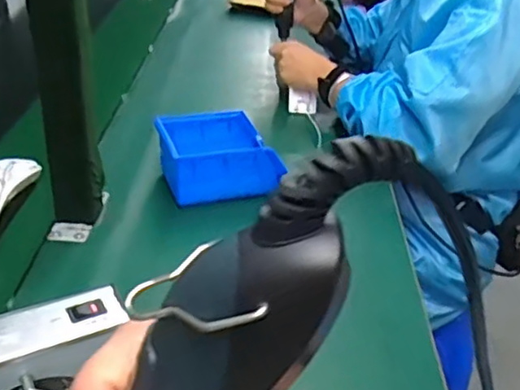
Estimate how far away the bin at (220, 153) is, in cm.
76.9
